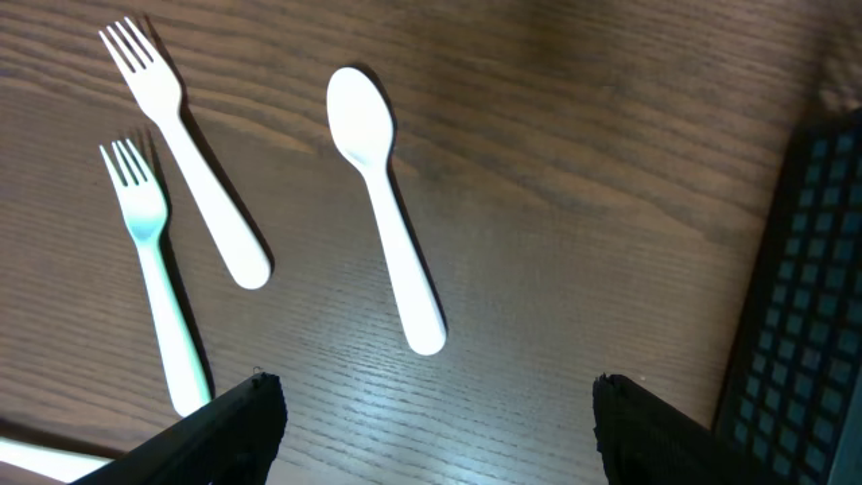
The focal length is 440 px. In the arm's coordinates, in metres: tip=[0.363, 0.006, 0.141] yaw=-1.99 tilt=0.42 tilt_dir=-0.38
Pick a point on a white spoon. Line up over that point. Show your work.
White spoon: at (360, 119)
Where the gripper would land: (437, 295)
Gap right in the image ≈ -0.042 m
Gap up in the image ≈ 0.096 m
Image right, in the arm's axes = (cos(yaw), sin(yaw)) = (cos(-1.99), sin(-1.99)) = (-0.407, -0.913)
Image up, in the arm's axes = (-sin(yaw), cos(yaw)) = (0.913, -0.407)
Move = gap right × image right + gap up × image up = -0.042 × (-0.407, -0.913) + 0.096 × (0.913, -0.407) = (0.105, -0.001) m
Goal = tip + move = (0.363, 0.006) + (0.105, -0.001) = (0.468, 0.005) m
Length of the move = √(0.105² + (-0.001)²) = 0.105 m
Lined up before the move (within 0.02 m)? 0.105 ≥ 0.02, so no
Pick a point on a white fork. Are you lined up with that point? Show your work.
White fork: at (144, 69)
Where the gripper would land: (437, 295)
Gap right in the image ≈ -0.164 m
Gap up in the image ≈ 0.125 m
Image right, in the arm's axes = (cos(yaw), sin(yaw)) = (cos(-1.99), sin(-1.99)) = (-0.407, -0.913)
Image up, in the arm's axes = (-sin(yaw), cos(yaw)) = (0.913, -0.407)
Move = gap right × image right + gap up × image up = -0.164 × (-0.407, -0.913) + 0.125 × (0.913, -0.407) = (0.181, 0.099) m
Goal = tip + move = (0.363, 0.006) + (0.181, 0.099) = (0.544, 0.105) m
Length of the move = √(0.181² + 0.099²) = 0.206 m
Lined up (within 0.02 m)? 0.206 ≥ 0.02, so no
